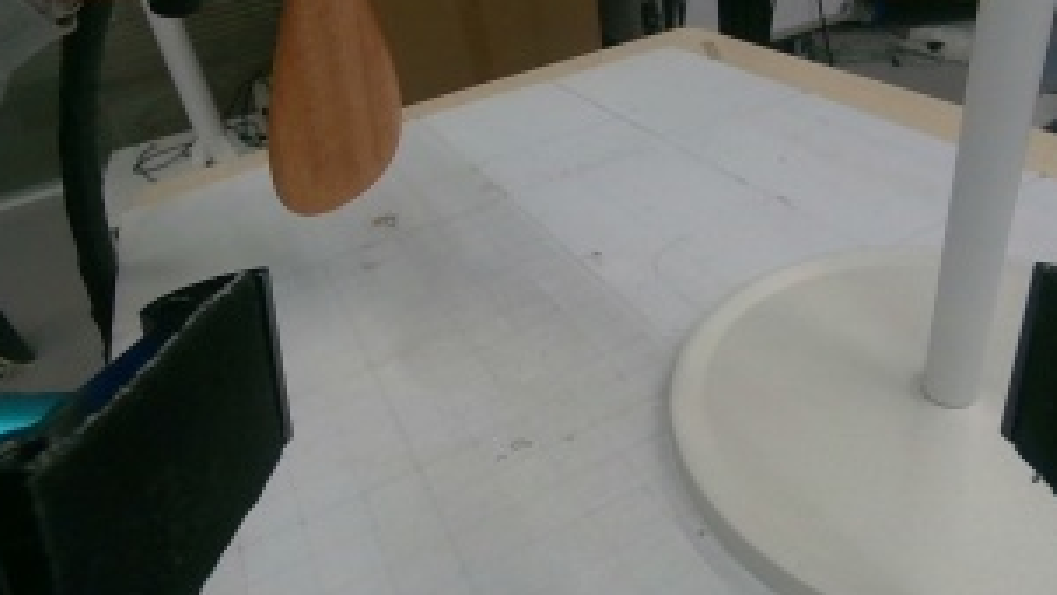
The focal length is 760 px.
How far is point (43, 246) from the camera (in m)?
2.472
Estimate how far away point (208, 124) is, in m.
2.600
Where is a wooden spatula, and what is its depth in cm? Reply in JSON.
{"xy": [334, 82], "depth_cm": 30.7}
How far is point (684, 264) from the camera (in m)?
0.408
